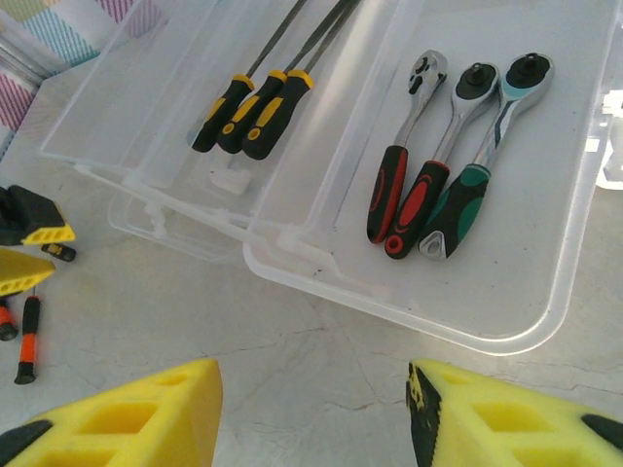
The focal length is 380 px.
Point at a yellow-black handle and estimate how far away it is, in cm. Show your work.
Pixel: (275, 117)
Edge pixels: (250, 156), (305, 73)
Size in pixels = √((305 - 250)² + (156 - 73)²) = 100 px
Real size ≈ 6.0 cm
Depth = focal length × real size / size in pixels = 380 × 6.0 / 100 = 22.8 cm
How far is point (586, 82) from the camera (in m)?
0.236
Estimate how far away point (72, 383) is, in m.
0.337
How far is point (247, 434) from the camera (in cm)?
24.5
